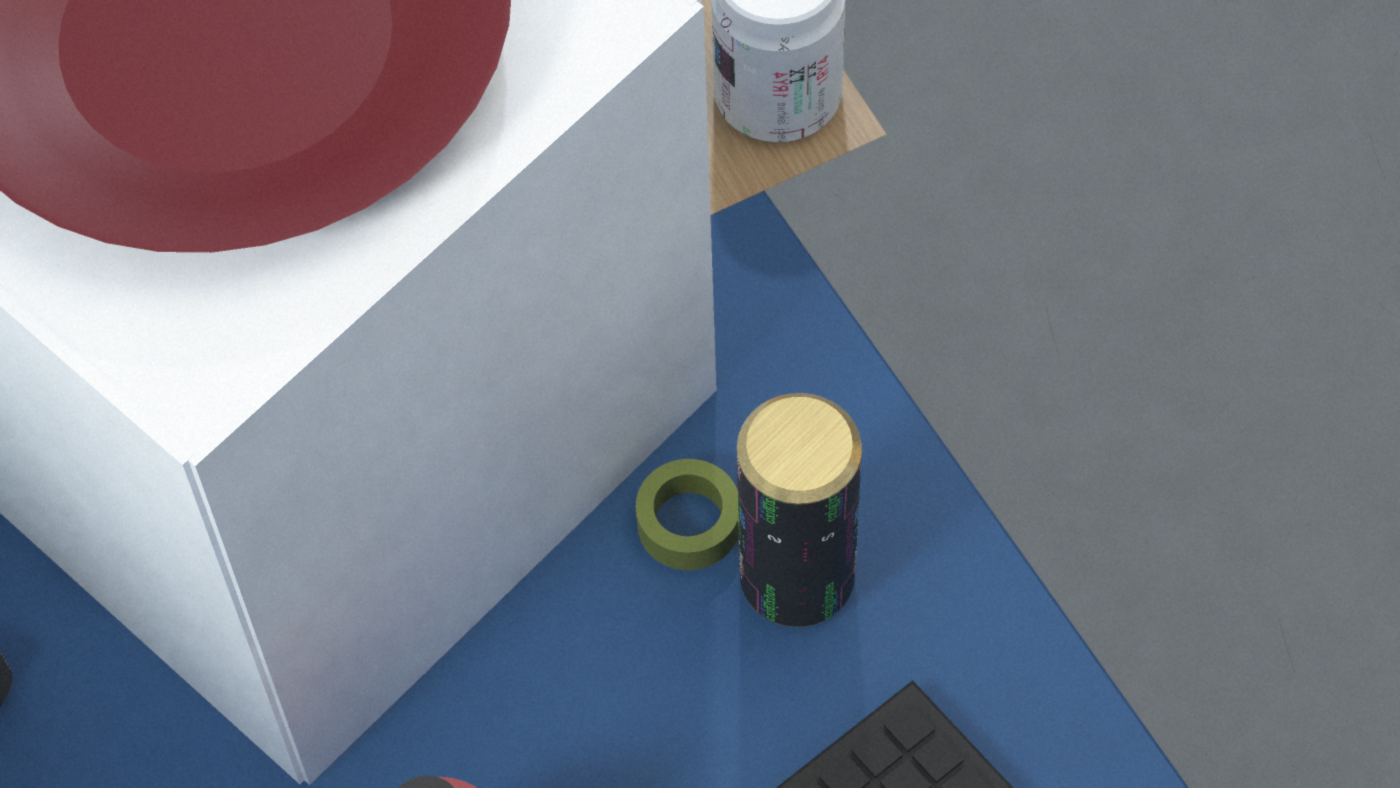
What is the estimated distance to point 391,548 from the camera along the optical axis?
128.1cm

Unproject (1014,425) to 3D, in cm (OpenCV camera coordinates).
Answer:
(23.7, 2.4, 230.8)

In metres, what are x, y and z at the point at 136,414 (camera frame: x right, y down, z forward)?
(-0.204, 0.007, 1.110)

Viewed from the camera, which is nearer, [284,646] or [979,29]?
[284,646]

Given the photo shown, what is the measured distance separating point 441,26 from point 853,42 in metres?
1.33

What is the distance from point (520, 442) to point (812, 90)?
276mm

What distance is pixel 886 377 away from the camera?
1466mm

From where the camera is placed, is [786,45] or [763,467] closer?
[763,467]

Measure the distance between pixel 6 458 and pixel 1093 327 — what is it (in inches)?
46.50

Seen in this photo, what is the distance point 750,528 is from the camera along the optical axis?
1.33 metres

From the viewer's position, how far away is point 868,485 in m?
1.44

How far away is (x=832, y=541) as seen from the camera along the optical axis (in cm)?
133.1

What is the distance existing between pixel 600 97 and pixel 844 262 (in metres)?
1.22

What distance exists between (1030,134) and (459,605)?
1157 millimetres

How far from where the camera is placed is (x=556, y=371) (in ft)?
4.27

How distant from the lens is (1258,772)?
2.17m

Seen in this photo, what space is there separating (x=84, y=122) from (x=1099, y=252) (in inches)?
52.31

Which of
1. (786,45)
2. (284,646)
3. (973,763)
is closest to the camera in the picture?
(284,646)

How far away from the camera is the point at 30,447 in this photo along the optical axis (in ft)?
4.20

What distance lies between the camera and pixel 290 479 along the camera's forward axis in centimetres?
116.7

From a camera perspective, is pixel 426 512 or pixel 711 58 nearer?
pixel 426 512

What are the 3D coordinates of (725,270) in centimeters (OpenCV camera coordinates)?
(1.2, -6.0, 149.7)

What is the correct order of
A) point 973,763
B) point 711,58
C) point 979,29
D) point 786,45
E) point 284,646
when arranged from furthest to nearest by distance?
point 979,29, point 711,58, point 786,45, point 973,763, point 284,646
